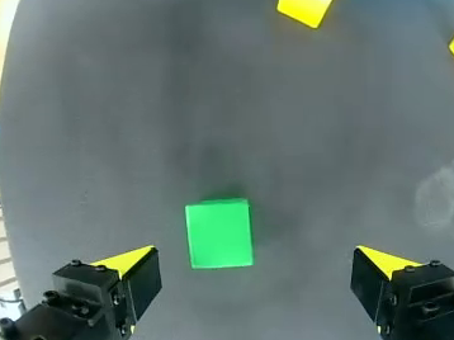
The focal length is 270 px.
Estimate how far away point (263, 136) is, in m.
0.150
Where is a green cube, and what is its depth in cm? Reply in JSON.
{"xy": [221, 232], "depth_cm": 11.5}
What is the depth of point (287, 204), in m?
0.147
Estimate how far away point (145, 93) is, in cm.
14.9
